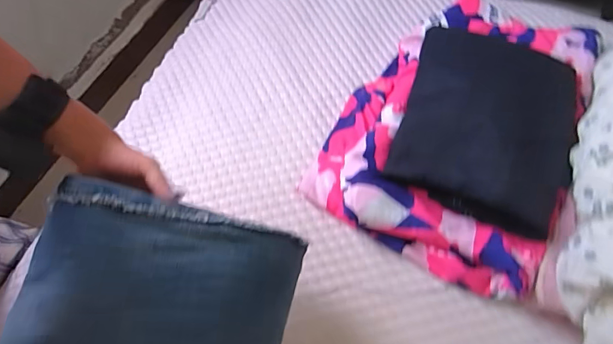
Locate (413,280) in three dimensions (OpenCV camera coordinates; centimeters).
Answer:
(14.2, 14.5, 52.8)

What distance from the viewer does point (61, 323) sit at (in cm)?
31.8

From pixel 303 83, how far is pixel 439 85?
228mm

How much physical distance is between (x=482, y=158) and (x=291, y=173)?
26.4cm

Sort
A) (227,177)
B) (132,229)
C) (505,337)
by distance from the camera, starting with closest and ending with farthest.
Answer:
(132,229), (505,337), (227,177)

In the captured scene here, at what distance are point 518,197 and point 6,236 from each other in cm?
70.3

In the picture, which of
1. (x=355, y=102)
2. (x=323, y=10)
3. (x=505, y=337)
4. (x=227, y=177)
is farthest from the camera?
(x=323, y=10)

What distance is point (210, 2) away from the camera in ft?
2.563

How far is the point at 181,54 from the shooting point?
28.68 inches

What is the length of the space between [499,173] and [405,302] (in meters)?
0.203

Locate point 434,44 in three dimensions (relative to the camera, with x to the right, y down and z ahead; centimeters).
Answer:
(20.0, -20.0, 62.1)

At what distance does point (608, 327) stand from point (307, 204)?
14.49 inches

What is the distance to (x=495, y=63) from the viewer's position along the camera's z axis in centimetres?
57.1

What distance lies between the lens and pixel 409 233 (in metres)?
0.520

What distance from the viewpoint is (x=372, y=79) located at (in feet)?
2.257

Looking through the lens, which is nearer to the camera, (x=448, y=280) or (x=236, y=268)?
(x=236, y=268)

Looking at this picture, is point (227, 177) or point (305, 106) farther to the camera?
point (305, 106)

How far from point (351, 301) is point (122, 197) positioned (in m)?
0.309

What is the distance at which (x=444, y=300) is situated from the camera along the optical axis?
0.514 m

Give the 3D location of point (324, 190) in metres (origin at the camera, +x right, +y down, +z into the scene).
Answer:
(0.026, 0.027, 0.573)

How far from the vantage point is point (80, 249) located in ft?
1.129

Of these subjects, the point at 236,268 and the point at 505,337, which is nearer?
the point at 236,268

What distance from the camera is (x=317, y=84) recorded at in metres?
0.682
